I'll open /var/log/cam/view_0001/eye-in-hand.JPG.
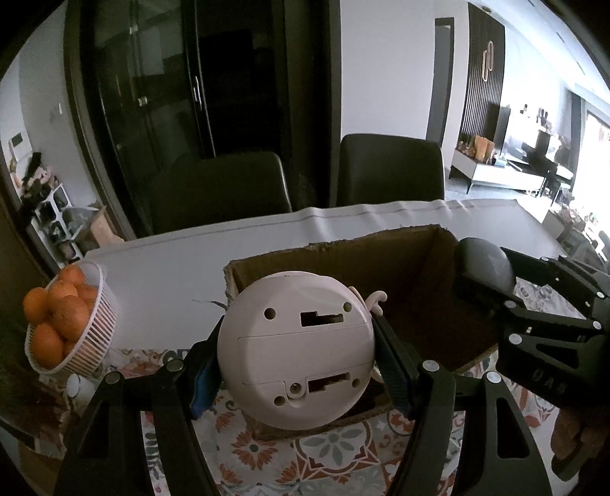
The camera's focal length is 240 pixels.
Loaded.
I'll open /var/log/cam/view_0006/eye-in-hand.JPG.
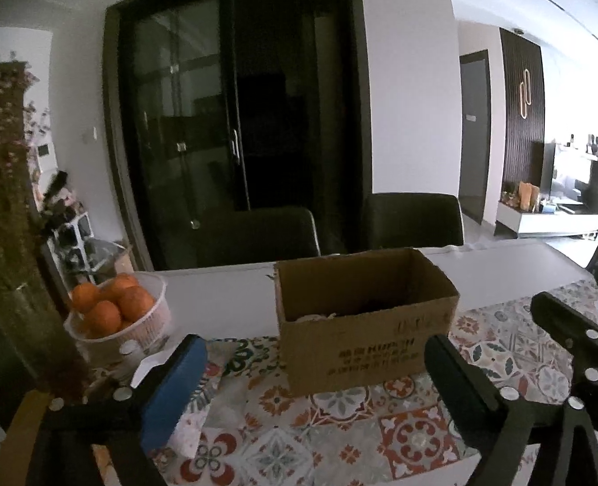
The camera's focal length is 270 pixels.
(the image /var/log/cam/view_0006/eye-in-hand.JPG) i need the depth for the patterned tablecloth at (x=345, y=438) Around 28.3 cm.
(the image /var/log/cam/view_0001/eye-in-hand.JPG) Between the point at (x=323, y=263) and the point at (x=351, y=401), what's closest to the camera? The closer one is the point at (x=351, y=401).
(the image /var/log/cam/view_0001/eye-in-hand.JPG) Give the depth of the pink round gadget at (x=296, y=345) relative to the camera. Close to 8.4 cm.
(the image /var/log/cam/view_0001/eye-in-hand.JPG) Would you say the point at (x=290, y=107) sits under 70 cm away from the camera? no
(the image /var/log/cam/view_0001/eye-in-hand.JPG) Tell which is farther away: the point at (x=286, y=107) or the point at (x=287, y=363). the point at (x=286, y=107)
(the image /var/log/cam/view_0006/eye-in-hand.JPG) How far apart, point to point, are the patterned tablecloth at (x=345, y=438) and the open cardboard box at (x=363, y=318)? roughly 16.6 cm
